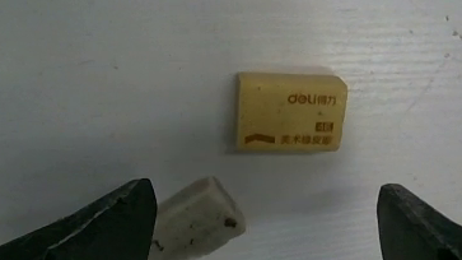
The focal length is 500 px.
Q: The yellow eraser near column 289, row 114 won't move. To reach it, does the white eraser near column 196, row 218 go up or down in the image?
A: up
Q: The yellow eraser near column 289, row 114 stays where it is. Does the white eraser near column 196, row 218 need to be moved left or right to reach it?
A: right
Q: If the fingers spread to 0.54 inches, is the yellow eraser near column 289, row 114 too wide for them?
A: yes
